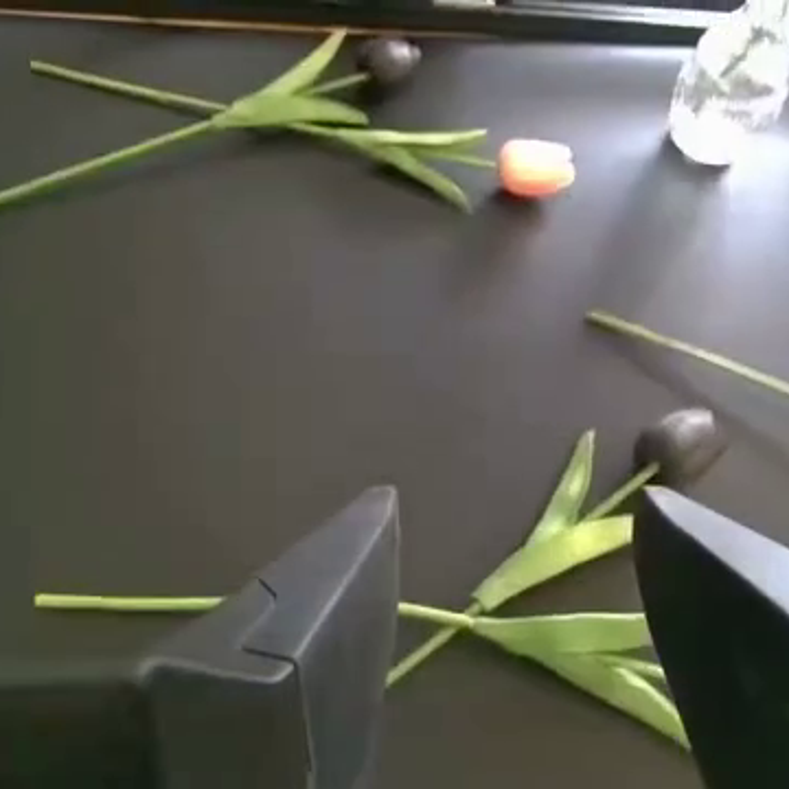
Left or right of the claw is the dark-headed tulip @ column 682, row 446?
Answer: right
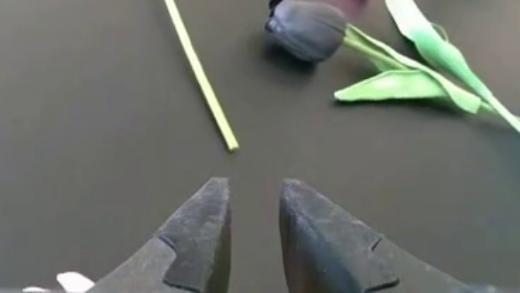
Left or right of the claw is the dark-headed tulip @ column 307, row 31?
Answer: right
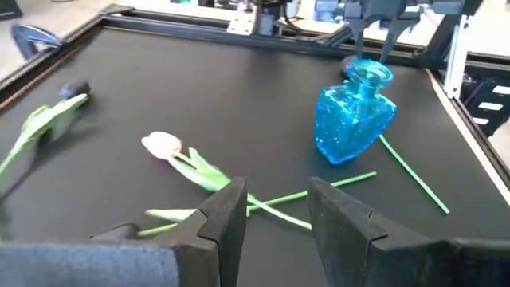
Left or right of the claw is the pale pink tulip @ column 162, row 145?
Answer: left
